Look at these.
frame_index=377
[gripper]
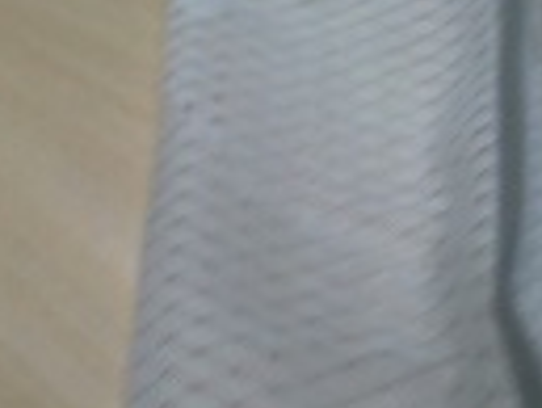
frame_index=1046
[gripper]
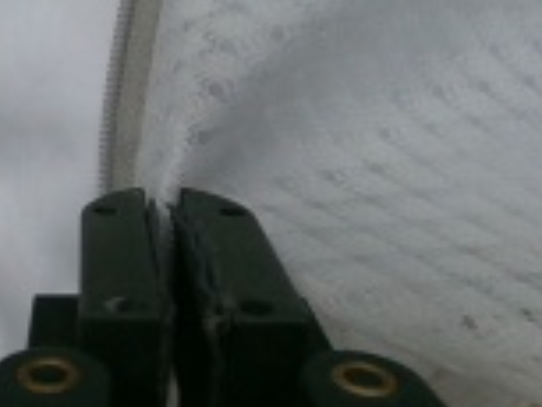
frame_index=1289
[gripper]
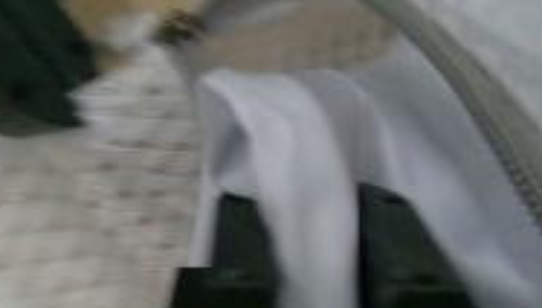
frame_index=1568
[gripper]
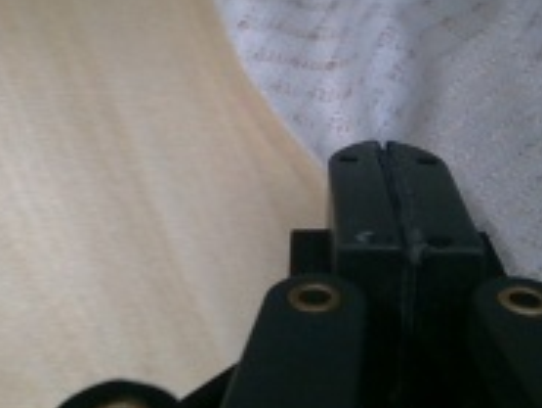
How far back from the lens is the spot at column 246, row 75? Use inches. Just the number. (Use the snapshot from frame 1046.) 4.7
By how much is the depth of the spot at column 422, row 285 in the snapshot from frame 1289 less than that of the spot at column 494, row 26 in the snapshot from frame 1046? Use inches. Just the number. 3.1
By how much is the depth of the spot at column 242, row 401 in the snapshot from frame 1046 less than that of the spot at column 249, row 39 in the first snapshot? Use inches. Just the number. 5.7
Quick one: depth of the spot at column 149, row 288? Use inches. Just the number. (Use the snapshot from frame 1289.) 4.9
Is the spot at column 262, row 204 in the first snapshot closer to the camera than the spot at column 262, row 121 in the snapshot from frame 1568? no
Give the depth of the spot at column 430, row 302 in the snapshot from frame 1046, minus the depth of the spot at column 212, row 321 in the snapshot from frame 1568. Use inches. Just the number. 0.9
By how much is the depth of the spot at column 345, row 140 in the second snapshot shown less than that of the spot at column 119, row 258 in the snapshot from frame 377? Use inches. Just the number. 1.8
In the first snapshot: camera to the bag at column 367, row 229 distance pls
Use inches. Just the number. 7.3
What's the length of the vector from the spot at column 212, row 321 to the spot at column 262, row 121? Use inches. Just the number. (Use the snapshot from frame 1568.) 1.5
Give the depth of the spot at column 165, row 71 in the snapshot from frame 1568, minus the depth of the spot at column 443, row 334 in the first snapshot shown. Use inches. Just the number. -1.6
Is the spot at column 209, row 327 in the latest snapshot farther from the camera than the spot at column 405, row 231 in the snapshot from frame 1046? no
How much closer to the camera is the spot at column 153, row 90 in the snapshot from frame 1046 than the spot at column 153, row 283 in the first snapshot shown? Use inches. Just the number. 2.3
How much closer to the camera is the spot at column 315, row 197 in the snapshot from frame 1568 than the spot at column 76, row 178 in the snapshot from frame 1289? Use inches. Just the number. 0.8
